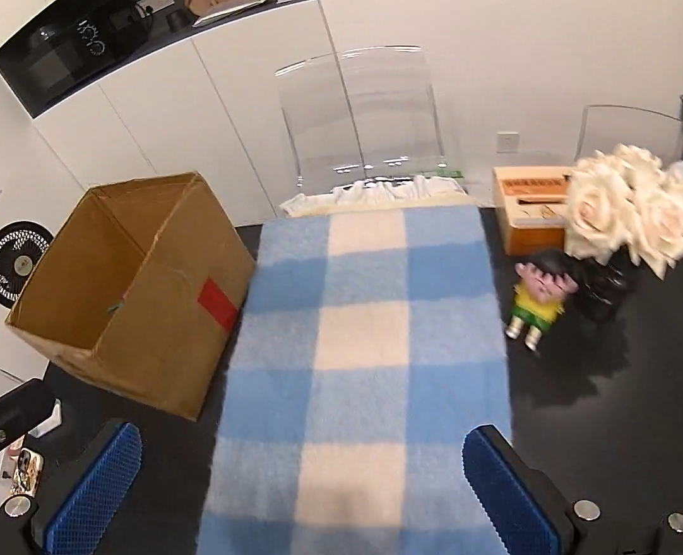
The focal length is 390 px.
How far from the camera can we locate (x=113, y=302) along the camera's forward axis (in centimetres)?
65.3

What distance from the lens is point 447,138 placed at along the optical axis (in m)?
1.329

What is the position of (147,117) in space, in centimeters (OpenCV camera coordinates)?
(-70.9, -62.6, 125.2)

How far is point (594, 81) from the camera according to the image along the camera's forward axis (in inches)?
40.67

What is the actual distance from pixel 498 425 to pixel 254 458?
1.035ft

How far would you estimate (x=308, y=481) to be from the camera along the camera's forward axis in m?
0.429

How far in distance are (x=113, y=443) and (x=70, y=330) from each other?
2.027 feet

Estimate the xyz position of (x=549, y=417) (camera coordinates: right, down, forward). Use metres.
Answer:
(0.265, 0.165, 0.415)

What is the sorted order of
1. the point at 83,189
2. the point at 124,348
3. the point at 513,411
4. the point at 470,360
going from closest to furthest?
the point at 124,348 < the point at 513,411 < the point at 470,360 < the point at 83,189

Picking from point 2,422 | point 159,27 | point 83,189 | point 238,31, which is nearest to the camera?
point 2,422

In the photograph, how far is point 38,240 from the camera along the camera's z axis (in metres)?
0.767

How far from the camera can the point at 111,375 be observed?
39.6 centimetres

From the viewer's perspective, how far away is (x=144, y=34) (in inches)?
50.19

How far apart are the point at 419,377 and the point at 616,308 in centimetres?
30.6

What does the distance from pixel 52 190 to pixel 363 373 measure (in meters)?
1.613

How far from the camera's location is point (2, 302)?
0.680 m

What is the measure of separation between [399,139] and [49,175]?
1.446m

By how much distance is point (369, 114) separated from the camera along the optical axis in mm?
1266

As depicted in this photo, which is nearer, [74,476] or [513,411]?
[74,476]

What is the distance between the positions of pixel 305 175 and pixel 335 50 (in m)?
0.424

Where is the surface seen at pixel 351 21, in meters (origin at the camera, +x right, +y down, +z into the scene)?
(0.051, -0.779, 0.997)

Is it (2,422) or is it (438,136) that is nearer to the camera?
(2,422)
